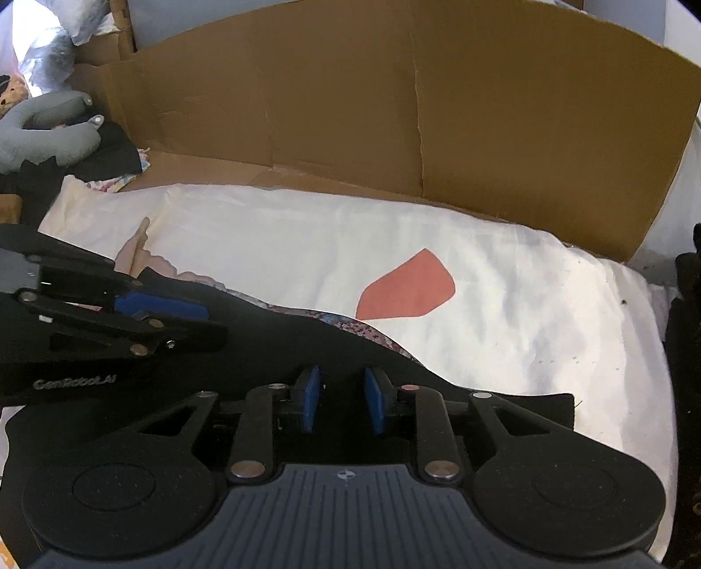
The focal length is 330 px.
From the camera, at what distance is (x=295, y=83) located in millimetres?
311

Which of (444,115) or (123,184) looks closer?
(444,115)

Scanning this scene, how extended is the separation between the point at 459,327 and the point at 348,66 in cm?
25.6

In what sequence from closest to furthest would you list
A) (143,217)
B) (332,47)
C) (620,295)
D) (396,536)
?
1. (396,536)
2. (620,295)
3. (332,47)
4. (143,217)

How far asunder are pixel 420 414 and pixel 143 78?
0.649m

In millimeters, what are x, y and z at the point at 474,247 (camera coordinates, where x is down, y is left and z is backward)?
(-31, -103, -259)

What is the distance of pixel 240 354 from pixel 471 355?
5.53 inches

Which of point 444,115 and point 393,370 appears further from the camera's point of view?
point 444,115

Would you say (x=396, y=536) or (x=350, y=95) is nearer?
(x=396, y=536)

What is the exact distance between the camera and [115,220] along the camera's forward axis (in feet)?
1.140

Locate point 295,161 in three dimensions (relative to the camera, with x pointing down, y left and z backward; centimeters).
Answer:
(-15.7, 6.9, -39.5)

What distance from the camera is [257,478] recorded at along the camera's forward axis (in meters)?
0.052

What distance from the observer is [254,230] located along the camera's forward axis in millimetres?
306

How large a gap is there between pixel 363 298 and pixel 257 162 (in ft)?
1.003

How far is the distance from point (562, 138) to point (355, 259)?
0.664 ft

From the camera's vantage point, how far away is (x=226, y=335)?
0.154 metres

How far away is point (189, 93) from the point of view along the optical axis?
0.400 meters

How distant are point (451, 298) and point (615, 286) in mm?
155

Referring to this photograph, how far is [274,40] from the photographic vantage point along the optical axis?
279 millimetres

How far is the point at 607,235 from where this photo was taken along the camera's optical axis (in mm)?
237

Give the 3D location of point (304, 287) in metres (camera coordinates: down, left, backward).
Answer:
(0.002, 0.035, -0.251)

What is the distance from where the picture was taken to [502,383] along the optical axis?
0.597 feet

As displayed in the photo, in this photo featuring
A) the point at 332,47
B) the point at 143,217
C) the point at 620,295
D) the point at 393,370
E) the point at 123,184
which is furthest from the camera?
the point at 123,184
